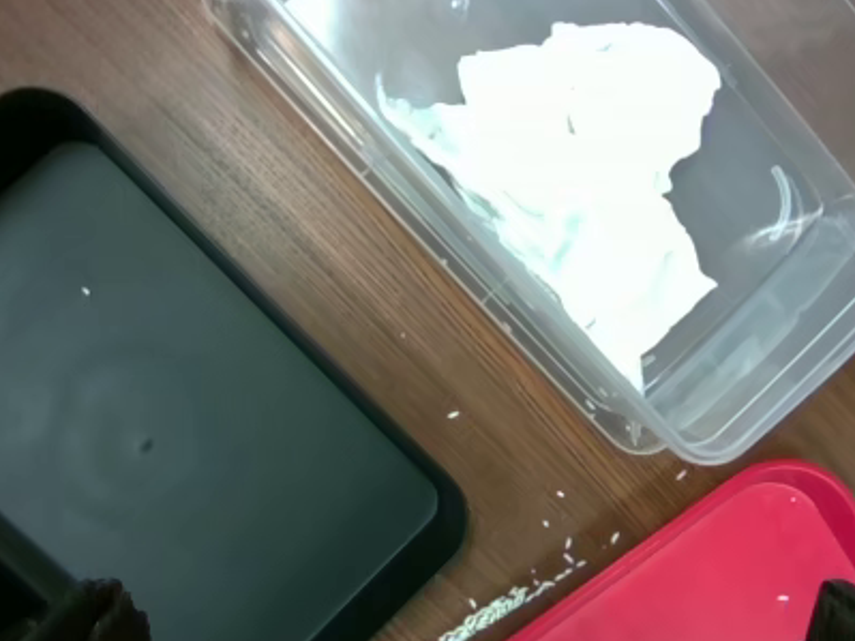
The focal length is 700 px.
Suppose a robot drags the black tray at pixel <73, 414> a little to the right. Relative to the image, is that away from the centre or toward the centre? toward the centre
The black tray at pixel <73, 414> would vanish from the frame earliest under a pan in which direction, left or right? right
